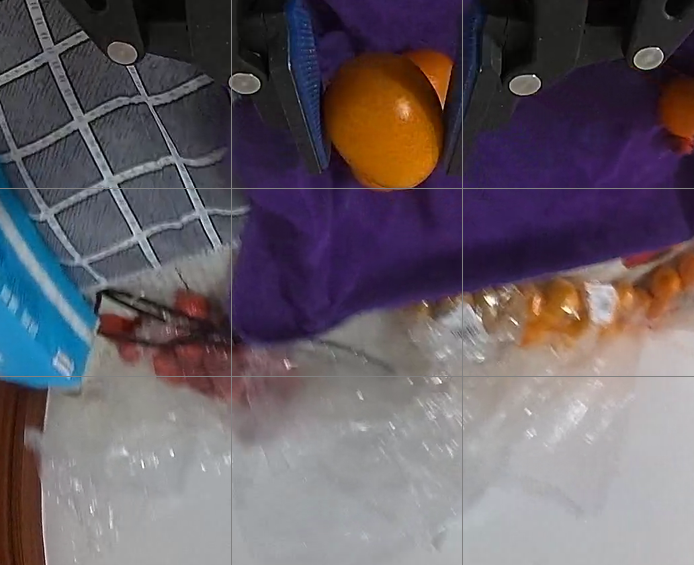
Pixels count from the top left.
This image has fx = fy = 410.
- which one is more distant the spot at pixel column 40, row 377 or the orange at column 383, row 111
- The spot at pixel column 40, row 377
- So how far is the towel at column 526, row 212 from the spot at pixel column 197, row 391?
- 28.9 centimetres
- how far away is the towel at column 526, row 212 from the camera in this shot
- 26.3 centimetres
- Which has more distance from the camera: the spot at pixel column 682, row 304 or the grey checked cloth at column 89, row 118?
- The spot at pixel column 682, row 304
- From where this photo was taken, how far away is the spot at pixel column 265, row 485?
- 22.0 centimetres
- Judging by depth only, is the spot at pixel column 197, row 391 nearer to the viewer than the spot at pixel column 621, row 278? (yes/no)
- Yes
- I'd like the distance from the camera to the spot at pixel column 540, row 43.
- 6.0 centimetres
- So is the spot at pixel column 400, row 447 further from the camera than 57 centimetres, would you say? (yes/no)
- No
